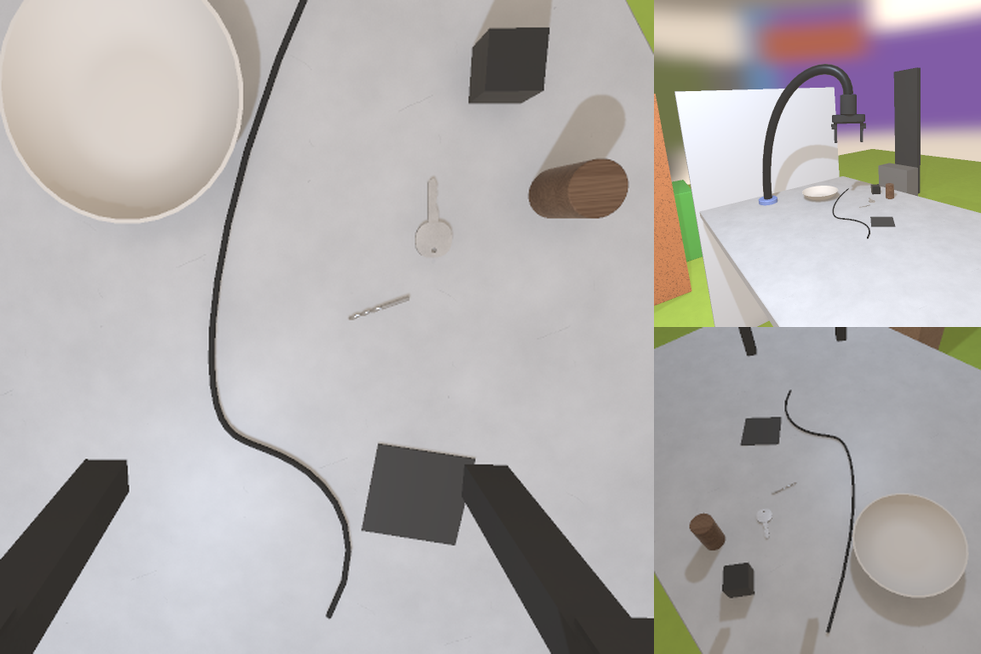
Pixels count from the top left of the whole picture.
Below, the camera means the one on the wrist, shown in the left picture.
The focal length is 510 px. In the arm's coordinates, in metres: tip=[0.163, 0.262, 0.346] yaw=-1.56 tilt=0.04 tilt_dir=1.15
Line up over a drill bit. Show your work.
Drill bit: pixel (382, 306)
Spot straight below the gripper: (310, 306)
Offset right in the picture ≈ 0.057 m
Offset up in the picture ≈ 0.001 m
Picture right, in the arm's axes = (cos(yaw), sin(yaw)) = (cos(-1.56), sin(-1.56)) = (0.011, -1.000)
Picture up, in the arm's axes = (-sin(yaw), cos(yaw)) = (1.000, 0.011)
Move = offset right × picture right + offset up × picture up = 0.057 × (0.011, -1.000) + 0.001 × (1.000, 0.011) = (0.002, -0.057) m
Goal = tip + move = (0.163, 0.262) + (0.002, -0.057) = (0.165, 0.205) m
Length of the move = √(0.002² + (-0.057)²) = 0.057 m
Already lined up (within 0.02 m)? 0.057 ≥ 0.02, so no
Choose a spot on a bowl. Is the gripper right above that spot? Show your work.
Bowl: pixel (121, 101)
Spot straight below the gripper: (310, 306)
Offset right in the picture ≈ -0.146 m
Offset up in the picture ≈ 0.157 m
Picture right, in the arm's axes = (cos(yaw), sin(yaw)) = (cos(-1.56), sin(-1.56)) = (0.011, -1.000)
Picture up, in the arm's axes = (-sin(yaw), cos(yaw)) = (1.000, 0.011)
Move = offset right × picture right + offset up × picture up = -0.146 × (0.011, -1.000) + 0.157 × (1.000, 0.011) = (0.155, 0.148) m
Goal = tip + move = (0.163, 0.262) + (0.155, 0.148) = (0.318, 0.410) m
Length of the move = √(0.155² + 0.148²) = 0.214 m
Lined up (within 0.02 m)? 0.214 ≥ 0.02, so no
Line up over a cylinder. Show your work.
Cylinder: pixel (580, 190)
Spot straight below the gripper: (310, 306)
Offset right in the picture ≈ 0.171 m
Offset up in the picture ≈ 0.089 m
Picture right, in the arm's axes = (cos(yaw), sin(yaw)) = (cos(-1.56), sin(-1.56)) = (0.011, -1.000)
Picture up, in the arm's axes = (-sin(yaw), cos(yaw)) = (1.000, 0.011)
Move = offset right × picture right + offset up × picture up = 0.171 × (0.011, -1.000) + 0.089 × (1.000, 0.011) = (0.091, -0.170) m
Goal = tip + move = (0.163, 0.262) + (0.091, -0.170) = (0.254, 0.092) m
Length of the move = √(0.091² + (-0.170)²) = 0.193 m
Already lined up (within 0.02 m)? 0.193 ≥ 0.02, so no
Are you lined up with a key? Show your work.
Key: pixel (433, 229)
Spot straight below the gripper: (310, 306)
Offset right in the picture ≈ 0.094 m
Offset up in the picture ≈ 0.063 m
Picture right, in the arm's axes = (cos(yaw), sin(yaw)) = (cos(-1.56), sin(-1.56)) = (0.011, -1.000)
Picture up, in the arm's axes = (-sin(yaw), cos(yaw)) = (1.000, 0.011)
Move = offset right × picture right + offset up × picture up = 0.094 × (0.011, -1.000) + 0.063 × (1.000, 0.011) = (0.064, -0.093) m
Goal = tip + move = (0.163, 0.262) + (0.064, -0.093) = (0.227, 0.169) m
Length of the move = √(0.064² + (-0.093)²) = 0.113 m
Lined up (within 0.02 m)? 0.113 ≥ 0.02, so no
